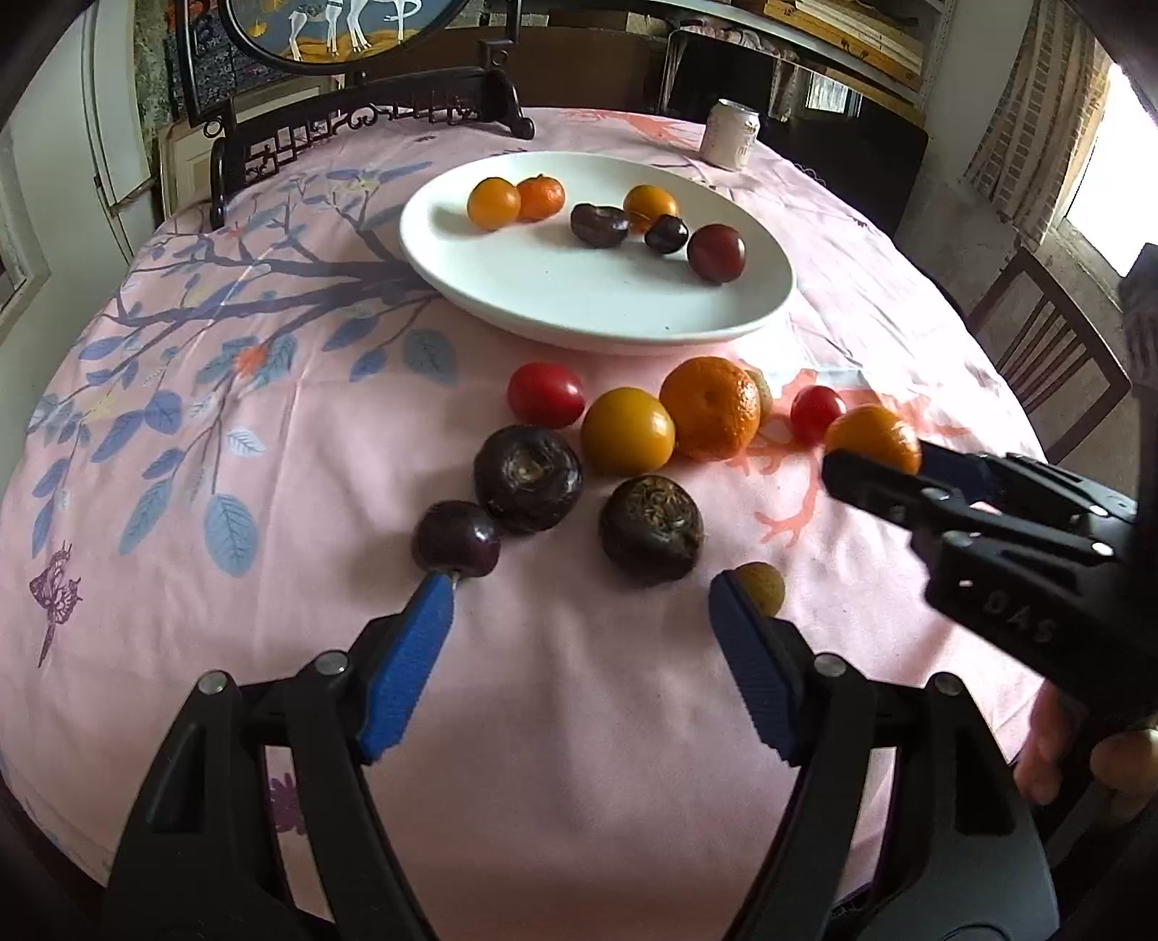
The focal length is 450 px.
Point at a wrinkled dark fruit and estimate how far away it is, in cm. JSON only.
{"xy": [528, 475], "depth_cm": 16.0}
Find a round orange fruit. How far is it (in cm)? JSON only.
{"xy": [709, 397], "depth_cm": 17.3}
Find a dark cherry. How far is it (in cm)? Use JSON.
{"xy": [456, 537], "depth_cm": 14.0}
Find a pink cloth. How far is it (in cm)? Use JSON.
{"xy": [243, 442], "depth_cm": 16.8}
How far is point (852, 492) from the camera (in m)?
0.13
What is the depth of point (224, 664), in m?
0.12
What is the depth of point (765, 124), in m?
1.80
